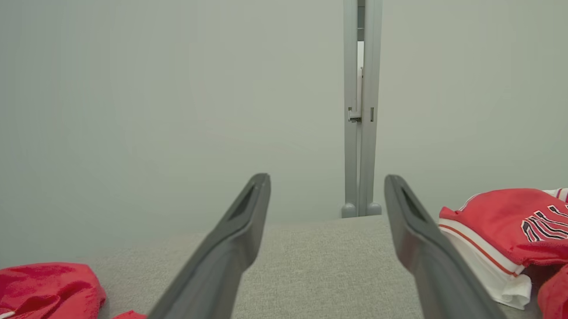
Q: Is pixel <45, 246> nearer the camera than pixel <223, 234> is? Reply YES or NO.
A: NO
Q: How far off is pixel <223, 234> from pixel <115, 13>?
A: 28.3 inches
Q: Depth reading at pixel <319, 308>?
A: 11.2 inches
Q: Pixel <562, 7> is how far from the camera?
A: 23.7 inches
Q: Less than 10 inches from the camera: is that where pixel <59, 13> is? Reply YES or NO.
A: NO
Q: What's the depth to pixel <115, 13>?
A: 24.8 inches
Q: Can you tell how far pixel <288, 120> is from the camera?
A: 27.6 inches
Q: What distance is there between pixel <319, 308> and pixel <288, 120>?
A: 19.1 inches
